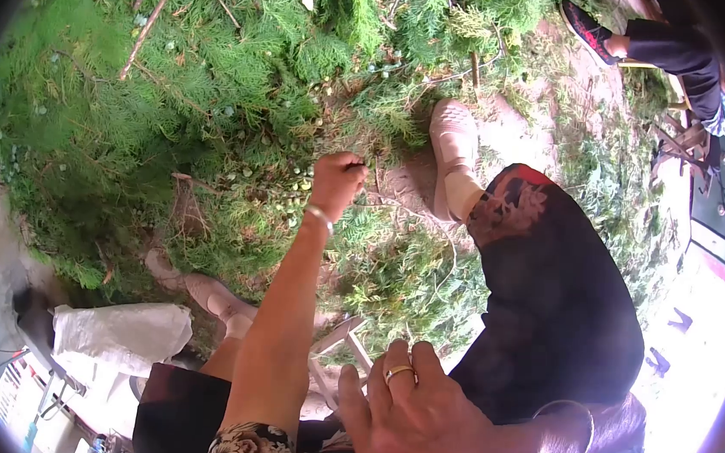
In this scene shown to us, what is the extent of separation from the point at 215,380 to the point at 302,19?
551 millimetres

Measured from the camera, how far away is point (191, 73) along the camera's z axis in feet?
0.842

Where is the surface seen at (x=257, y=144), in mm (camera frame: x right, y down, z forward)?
(-182, -143, 421)

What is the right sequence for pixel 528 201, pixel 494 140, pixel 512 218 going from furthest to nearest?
1. pixel 494 140
2. pixel 512 218
3. pixel 528 201

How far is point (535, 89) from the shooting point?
440mm

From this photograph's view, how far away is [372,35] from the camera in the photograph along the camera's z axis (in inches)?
12.61

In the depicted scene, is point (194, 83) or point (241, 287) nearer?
point (194, 83)

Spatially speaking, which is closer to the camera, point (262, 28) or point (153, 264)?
point (262, 28)

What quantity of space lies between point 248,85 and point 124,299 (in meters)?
0.706

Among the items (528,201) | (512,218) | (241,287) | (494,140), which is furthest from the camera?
(241,287)

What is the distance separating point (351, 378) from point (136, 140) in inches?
18.04

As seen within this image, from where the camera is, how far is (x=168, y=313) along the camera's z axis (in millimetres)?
532

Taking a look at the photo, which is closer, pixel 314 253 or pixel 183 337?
pixel 314 253

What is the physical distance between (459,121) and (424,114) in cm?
6.8

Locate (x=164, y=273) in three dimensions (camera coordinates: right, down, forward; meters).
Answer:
(-0.492, 0.117, 0.515)

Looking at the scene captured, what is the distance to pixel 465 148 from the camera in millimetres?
425

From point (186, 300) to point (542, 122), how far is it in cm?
95.9

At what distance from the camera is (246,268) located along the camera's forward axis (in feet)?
1.667

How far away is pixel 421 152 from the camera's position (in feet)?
1.556

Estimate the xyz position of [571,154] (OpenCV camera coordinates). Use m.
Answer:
(0.518, -0.179, 0.482)

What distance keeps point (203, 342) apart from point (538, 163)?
3.193ft

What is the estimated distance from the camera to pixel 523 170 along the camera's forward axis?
0.291m

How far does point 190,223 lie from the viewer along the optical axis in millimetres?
478
